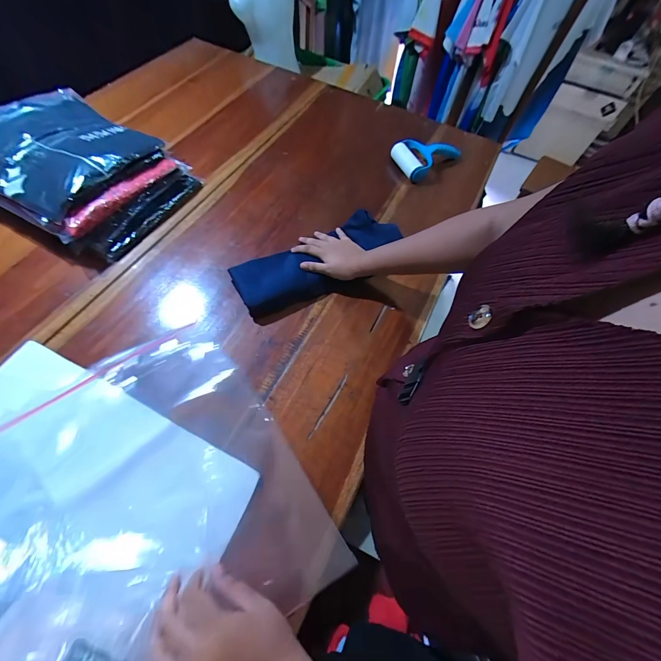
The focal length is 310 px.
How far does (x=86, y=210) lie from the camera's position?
57.5 cm

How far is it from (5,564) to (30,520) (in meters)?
0.04

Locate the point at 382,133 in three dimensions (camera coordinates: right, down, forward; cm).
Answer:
(16.9, -63.7, 98.7)

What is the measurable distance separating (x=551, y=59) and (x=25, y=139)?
1.74 m

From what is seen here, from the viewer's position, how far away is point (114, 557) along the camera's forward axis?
36.1 centimetres

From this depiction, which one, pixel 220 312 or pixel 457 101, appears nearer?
pixel 220 312

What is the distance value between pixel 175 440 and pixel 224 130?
0.85m

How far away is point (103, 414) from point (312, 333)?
1.087ft

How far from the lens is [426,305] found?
0.62 meters

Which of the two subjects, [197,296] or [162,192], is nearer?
[197,296]

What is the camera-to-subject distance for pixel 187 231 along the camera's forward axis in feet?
2.19

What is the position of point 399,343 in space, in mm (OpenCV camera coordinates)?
(128, 23, 565)

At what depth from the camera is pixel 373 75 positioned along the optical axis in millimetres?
1147

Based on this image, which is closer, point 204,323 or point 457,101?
point 204,323

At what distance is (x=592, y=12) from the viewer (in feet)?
3.69

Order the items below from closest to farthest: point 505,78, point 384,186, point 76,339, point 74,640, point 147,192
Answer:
point 74,640 → point 76,339 → point 147,192 → point 384,186 → point 505,78

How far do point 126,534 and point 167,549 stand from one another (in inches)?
2.13

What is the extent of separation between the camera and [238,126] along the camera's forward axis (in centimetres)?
86.7

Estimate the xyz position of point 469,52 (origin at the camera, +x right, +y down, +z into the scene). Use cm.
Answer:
(50.5, -100.7, 110.7)

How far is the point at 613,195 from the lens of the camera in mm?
193

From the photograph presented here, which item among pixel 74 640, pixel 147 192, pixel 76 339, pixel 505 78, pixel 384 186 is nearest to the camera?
pixel 74 640

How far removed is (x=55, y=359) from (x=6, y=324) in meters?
0.13

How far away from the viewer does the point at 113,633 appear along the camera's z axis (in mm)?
320
